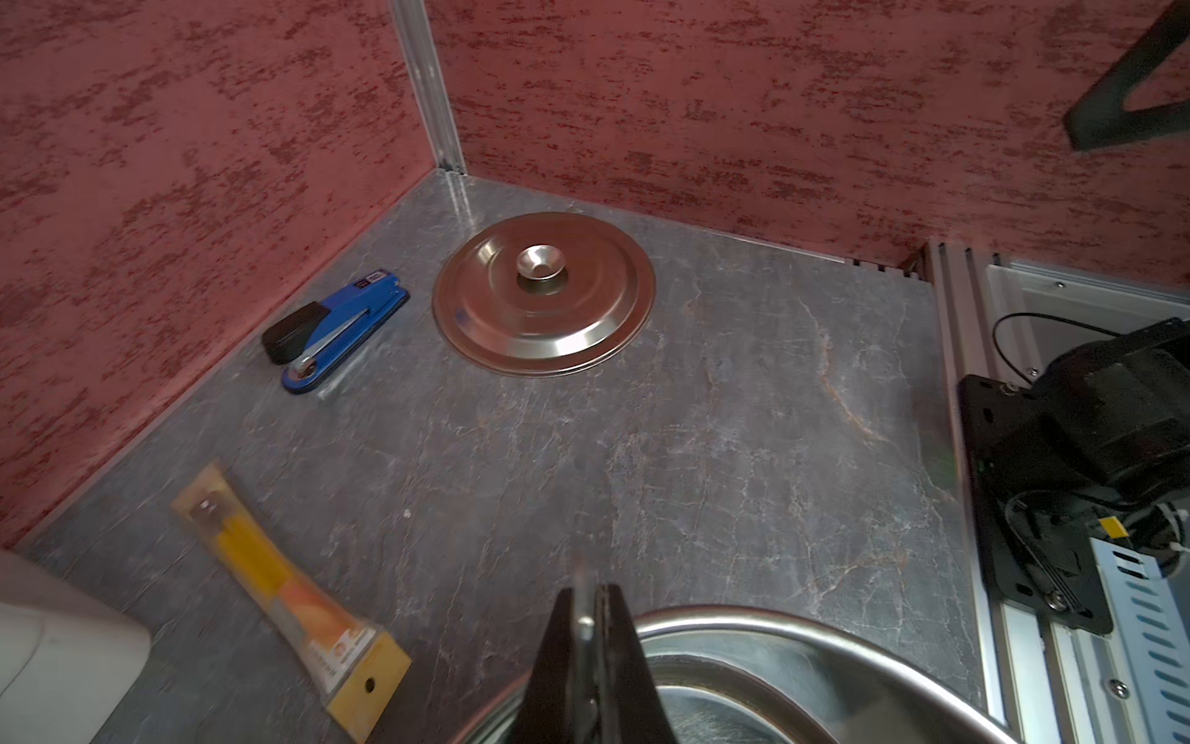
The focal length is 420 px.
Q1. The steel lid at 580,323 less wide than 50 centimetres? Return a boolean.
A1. True

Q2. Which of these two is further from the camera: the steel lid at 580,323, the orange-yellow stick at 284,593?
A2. The steel lid.

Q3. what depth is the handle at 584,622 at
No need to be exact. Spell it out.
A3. Eight centimetres.

